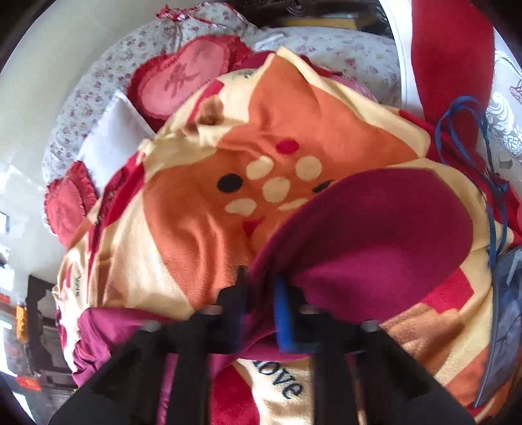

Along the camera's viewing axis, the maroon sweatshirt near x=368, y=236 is 11.3 cm out.
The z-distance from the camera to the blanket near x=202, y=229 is 19.3 cm.
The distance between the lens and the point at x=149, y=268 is 20.1 cm.
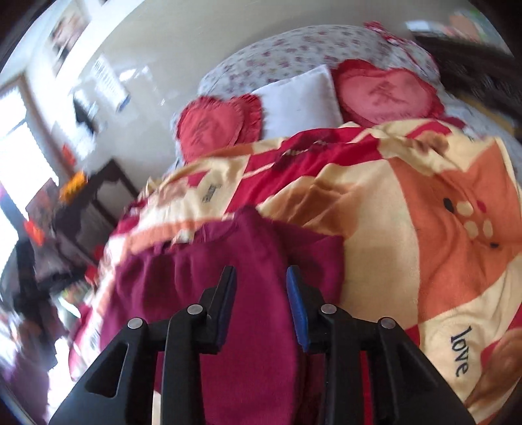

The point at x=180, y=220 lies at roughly 36.6 cm from the camera.
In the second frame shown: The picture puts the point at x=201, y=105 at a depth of 75.8 cm.
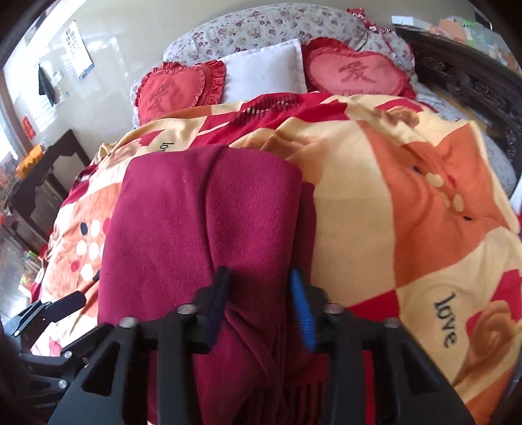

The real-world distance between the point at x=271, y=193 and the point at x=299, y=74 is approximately 66.0 cm.
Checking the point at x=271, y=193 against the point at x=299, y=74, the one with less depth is the point at x=271, y=193.
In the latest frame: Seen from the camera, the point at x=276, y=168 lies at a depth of 14.3 cm.
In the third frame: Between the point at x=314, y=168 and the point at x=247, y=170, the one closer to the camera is the point at x=247, y=170.
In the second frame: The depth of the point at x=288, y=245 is 19.8 cm.
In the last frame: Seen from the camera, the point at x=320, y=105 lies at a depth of 27.3 cm.
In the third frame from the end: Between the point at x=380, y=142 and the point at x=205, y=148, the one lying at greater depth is the point at x=205, y=148.
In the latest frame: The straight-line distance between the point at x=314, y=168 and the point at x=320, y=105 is 15.4 cm.
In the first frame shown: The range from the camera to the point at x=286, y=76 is 21.0 cm.
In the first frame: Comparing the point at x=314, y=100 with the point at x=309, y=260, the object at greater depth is the point at x=314, y=100.
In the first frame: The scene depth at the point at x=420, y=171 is 11.6 cm.
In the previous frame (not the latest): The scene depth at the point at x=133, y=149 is 137.0 cm.
